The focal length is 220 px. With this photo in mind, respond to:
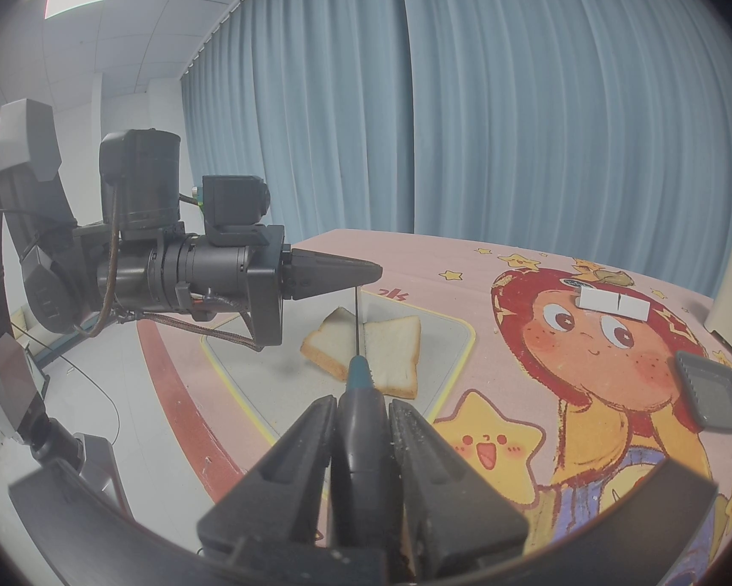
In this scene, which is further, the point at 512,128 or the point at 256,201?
the point at 512,128

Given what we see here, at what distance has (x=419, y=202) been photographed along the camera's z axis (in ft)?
3.14

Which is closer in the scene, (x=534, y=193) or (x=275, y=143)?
(x=534, y=193)

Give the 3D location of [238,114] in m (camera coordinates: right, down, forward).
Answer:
(-1.050, -1.469, 1.347)

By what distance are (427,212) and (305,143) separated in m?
0.91

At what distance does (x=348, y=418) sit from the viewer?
80mm

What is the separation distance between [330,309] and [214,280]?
0.16m

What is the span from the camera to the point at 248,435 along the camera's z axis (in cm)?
12.8

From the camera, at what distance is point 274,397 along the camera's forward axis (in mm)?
157

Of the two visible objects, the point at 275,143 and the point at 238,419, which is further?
the point at 275,143

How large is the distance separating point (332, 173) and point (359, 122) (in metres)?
0.35

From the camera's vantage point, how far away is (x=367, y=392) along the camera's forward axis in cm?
8.9

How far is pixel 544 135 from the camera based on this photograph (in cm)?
60.2

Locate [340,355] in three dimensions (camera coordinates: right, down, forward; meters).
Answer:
(-0.020, 0.049, 0.169)

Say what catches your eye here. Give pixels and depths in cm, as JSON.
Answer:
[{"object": "bread", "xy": [369, 349], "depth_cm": 18.3}]

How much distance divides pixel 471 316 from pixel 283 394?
0.674ft

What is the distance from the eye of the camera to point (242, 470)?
0.344ft

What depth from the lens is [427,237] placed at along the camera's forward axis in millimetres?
534
